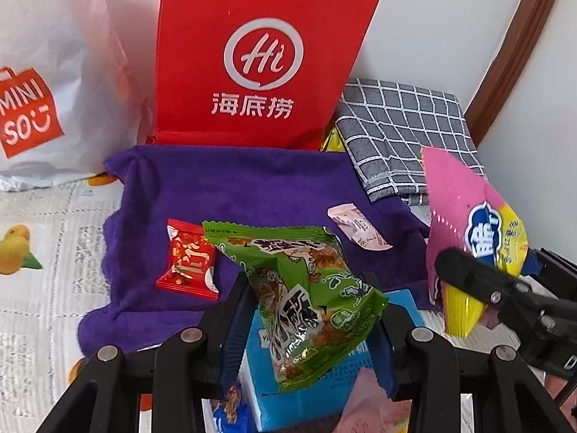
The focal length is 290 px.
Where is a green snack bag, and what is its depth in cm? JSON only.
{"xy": [301, 294], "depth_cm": 9.1}
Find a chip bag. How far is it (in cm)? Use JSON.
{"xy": [476, 228], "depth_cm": 13.2}
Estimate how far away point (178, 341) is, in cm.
7.2
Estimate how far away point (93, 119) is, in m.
0.230
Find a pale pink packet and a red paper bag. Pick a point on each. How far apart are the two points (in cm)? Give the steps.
Pale pink packet: at (358, 228), depth: about 33.1 cm
Red paper bag: at (264, 48), depth: about 26.7 cm
Gap across the image: about 21.5 cm
Depth gap = 33.1 - 26.7 = 6.4 cm
Straight-line distance = sqrt(gap across the image^2 + depth gap^2) = sqrt(21.5^2 + 6.4^2) = 22.4 cm
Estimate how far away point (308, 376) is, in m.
0.091
